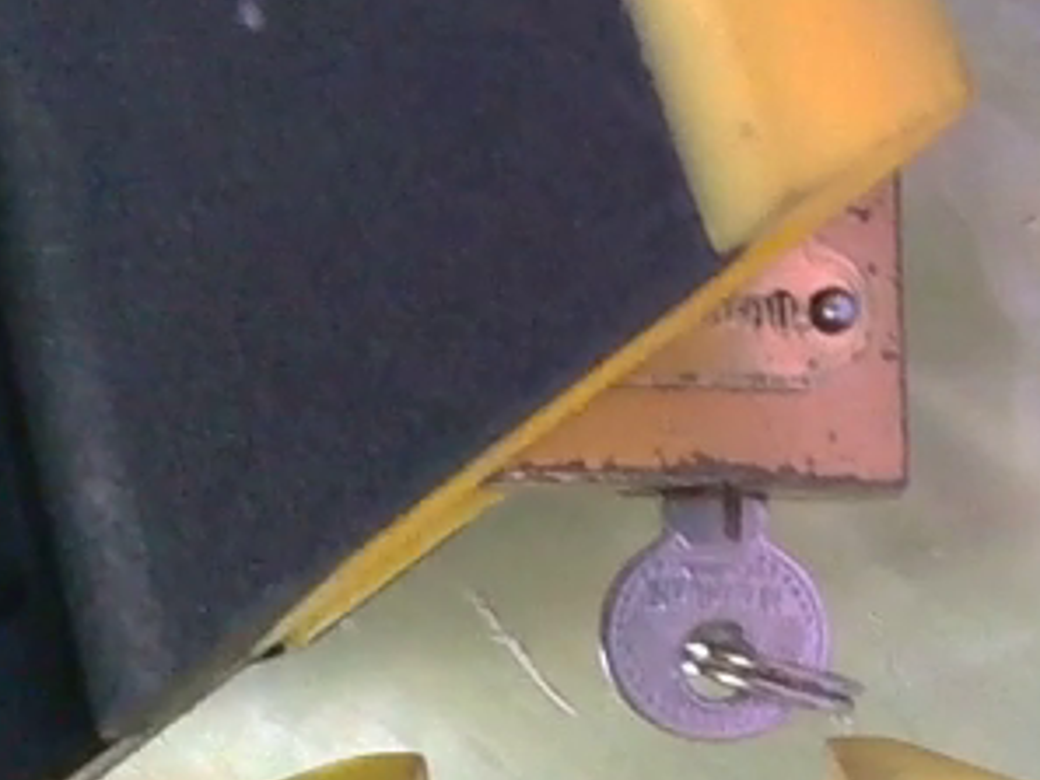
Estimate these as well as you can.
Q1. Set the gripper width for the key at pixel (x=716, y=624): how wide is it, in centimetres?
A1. 1.6 centimetres.

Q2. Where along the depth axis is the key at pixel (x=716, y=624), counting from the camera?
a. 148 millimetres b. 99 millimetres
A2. b

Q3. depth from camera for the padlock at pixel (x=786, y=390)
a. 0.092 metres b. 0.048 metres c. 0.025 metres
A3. a

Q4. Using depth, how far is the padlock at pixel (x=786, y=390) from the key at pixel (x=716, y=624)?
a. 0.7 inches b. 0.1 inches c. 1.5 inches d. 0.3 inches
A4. a

